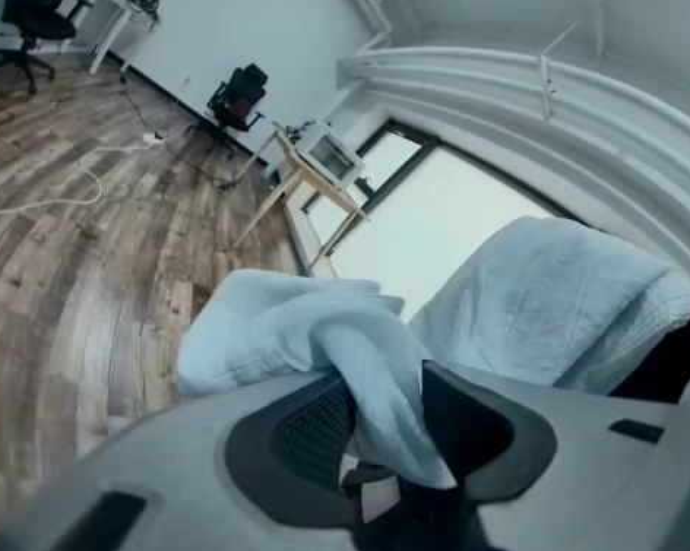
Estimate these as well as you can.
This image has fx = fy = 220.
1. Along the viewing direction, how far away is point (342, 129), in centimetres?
241.1 cm.
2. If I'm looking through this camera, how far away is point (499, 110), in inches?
41.6 in.
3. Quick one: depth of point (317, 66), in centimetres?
226.1 cm.
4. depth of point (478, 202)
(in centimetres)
142.5 cm.
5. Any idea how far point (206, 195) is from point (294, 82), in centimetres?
208.7 cm.
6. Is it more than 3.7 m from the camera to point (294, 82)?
No.
